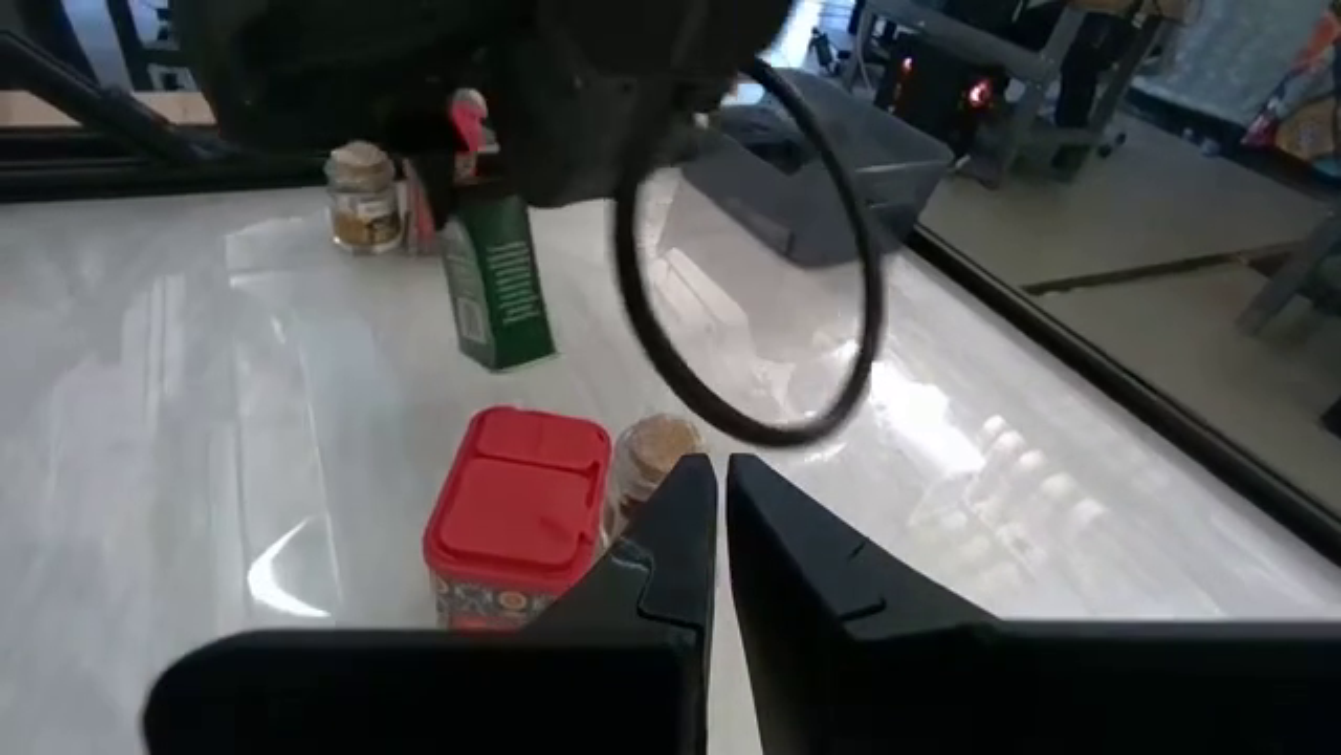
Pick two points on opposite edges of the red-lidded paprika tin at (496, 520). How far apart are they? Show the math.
True span ≈ 4.9 cm
Edge pixels: (434, 511), (598, 535)
Apparent span = √((598 - 434)² + (535 - 511)²) = 166 px
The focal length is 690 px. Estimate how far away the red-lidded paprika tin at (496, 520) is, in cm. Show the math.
Depth = focal length · true span / apparent span = 690 · 4.9 / 166 = 20.4 cm
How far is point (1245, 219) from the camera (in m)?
3.530
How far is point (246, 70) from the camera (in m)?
0.187
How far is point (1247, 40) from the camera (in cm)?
359.6
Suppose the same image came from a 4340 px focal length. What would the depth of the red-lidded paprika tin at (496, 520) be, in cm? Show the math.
Depth = focal length · true span / apparent span = 4340 · 4.9 / 166 = 128.1 cm
